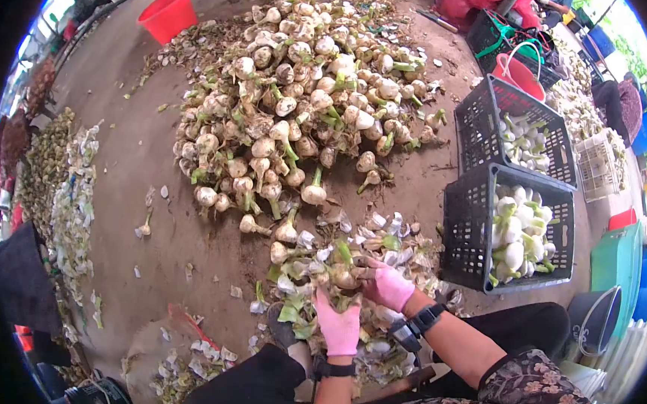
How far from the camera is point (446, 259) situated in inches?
22.90

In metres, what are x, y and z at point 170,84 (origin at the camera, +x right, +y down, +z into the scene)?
(-0.683, -0.512, 0.751)

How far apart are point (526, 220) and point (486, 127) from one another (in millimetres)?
280

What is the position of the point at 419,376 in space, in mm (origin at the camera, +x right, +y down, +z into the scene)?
(210, 398, 376)

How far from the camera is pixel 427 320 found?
0.321 metres

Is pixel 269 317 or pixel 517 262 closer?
pixel 517 262

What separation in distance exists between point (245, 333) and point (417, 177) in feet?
2.287

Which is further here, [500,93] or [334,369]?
[500,93]

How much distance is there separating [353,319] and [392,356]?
0.209 metres

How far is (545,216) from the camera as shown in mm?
413

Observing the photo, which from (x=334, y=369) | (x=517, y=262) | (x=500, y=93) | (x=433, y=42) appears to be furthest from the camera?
(x=433, y=42)

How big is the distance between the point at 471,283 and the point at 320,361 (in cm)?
38.0

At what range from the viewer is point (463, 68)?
732 mm

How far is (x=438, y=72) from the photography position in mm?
726

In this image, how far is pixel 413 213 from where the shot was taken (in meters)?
0.629

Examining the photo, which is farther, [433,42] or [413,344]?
[433,42]

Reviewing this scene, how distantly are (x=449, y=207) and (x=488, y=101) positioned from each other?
1.096 feet

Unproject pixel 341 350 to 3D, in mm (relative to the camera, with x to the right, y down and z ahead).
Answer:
(25, 243, 320)

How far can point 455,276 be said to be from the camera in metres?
0.526

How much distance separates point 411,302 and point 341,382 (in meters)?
0.184

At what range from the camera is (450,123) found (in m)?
0.678

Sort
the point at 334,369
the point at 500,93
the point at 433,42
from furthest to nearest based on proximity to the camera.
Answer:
the point at 433,42
the point at 500,93
the point at 334,369

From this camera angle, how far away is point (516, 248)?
0.381m
